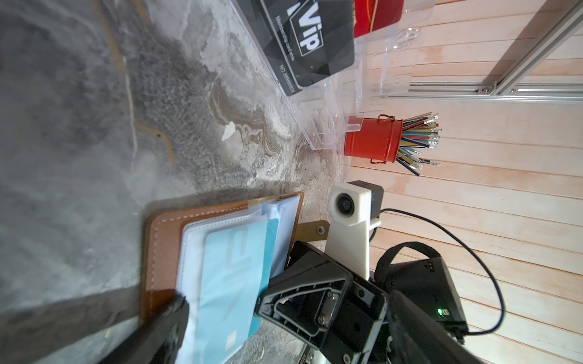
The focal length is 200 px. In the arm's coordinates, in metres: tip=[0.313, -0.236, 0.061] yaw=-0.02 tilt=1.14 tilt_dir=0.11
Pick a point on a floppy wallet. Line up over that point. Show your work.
Floppy wallet: pixel (164, 246)
Spot straight below the gripper: (215, 278)
Error right in the picture ≈ -0.021 m
Error up in the picture ≈ 0.031 m
Picture right, in the arm's axes = (cos(yaw), sin(yaw)) = (cos(-0.02), sin(-0.02)) = (1.000, -0.020)
Picture up, in the arm's axes = (-sin(yaw), cos(yaw)) = (0.020, 1.000)
Move = error right * picture right + error up * picture up = -0.021 * (1.000, -0.020) + 0.031 * (0.020, 1.000) = (-0.020, 0.031) m
Target = tip + move = (0.313, -0.236) + (-0.020, 0.031) = (0.293, -0.205) m
Distance to move = sqrt((-0.020)^2 + 0.031^2) = 0.037 m
Lined up to begin with (within 0.02 m)? 0.037 >= 0.02, so no
